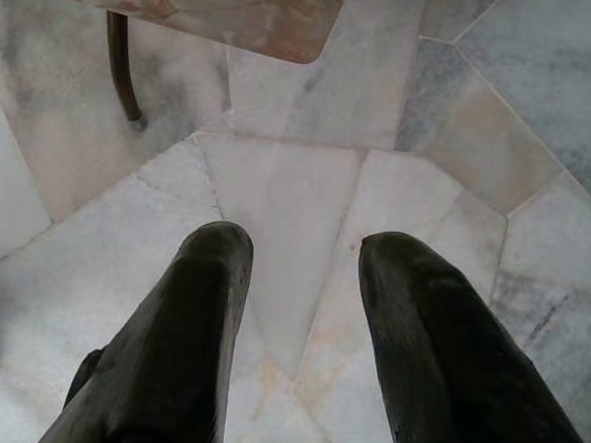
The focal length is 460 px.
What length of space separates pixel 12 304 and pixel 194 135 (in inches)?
13.58

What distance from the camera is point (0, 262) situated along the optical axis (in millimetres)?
604

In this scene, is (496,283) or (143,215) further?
(496,283)

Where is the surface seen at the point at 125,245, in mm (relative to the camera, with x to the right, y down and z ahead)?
(-239, 34, 622)

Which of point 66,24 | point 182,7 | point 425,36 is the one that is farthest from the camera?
point 425,36

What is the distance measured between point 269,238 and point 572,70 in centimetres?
52.4

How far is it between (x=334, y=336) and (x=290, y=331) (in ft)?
0.212

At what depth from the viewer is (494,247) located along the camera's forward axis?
0.688 metres

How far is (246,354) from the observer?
649 millimetres

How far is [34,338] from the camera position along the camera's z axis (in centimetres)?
61.1

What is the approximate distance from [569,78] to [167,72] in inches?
23.46

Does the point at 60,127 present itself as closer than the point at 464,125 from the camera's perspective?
Yes

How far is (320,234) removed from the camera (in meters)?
0.656

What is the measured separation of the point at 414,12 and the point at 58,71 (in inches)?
20.27

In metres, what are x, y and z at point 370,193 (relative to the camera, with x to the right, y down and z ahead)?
(0.107, -0.040, 0.664)

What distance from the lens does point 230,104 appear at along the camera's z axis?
637 mm

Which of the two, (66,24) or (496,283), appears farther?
(496,283)

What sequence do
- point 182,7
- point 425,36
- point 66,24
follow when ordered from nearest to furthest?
point 182,7
point 66,24
point 425,36

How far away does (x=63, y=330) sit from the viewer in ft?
2.017

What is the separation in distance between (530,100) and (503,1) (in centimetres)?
15.3

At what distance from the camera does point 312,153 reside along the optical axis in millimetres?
652

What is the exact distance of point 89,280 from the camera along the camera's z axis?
617 mm

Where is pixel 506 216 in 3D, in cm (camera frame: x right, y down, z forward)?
(31.2, -0.7, 68.9)
